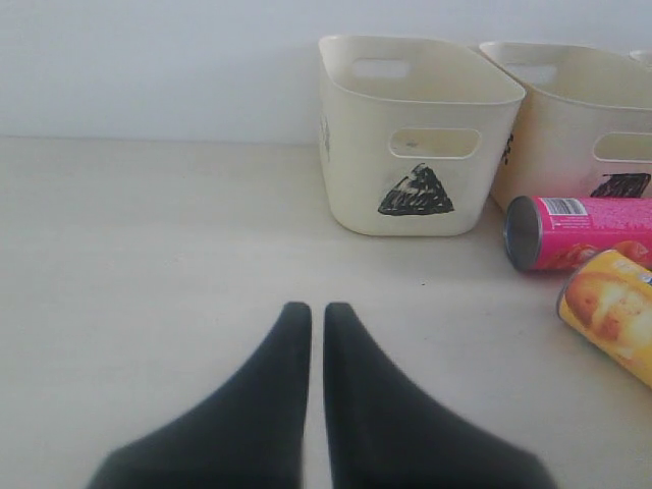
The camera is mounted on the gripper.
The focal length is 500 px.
Depth-wise, of pixel [264, 436] and pixel [513, 361], the nearer is pixel [264, 436].
Pixel [171, 174] lies at roughly 23.2 in from the camera.
Pixel [445, 347] is at a depth of 14.8 in.
Pixel [645, 111] lies at roughly 17.4 in from the camera.
